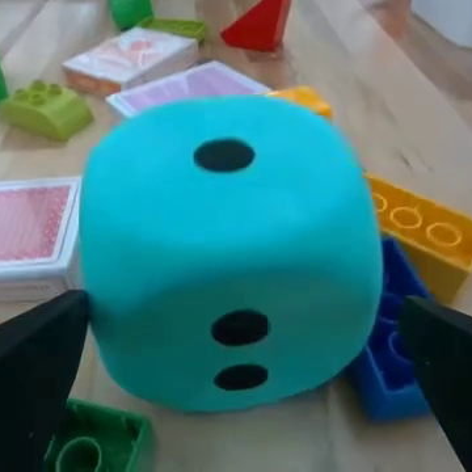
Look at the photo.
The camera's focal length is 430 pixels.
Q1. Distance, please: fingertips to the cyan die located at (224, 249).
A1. approx. 2.4 centimeters

